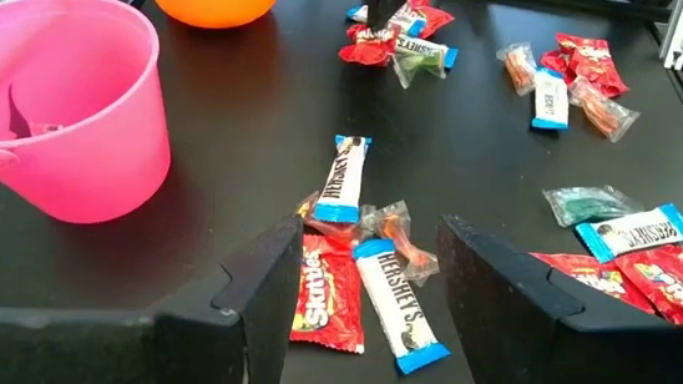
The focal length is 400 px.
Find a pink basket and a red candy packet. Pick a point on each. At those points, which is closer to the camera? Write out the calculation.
Pink basket: pixel (40, 109), depth: about 33.1 cm
Red candy packet: pixel (325, 326), depth: about 26.7 cm
Depths: 26.7 < 33.1
Answer: red candy packet
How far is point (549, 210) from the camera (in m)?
0.35
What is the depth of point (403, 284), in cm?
29.1
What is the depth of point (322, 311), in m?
0.27
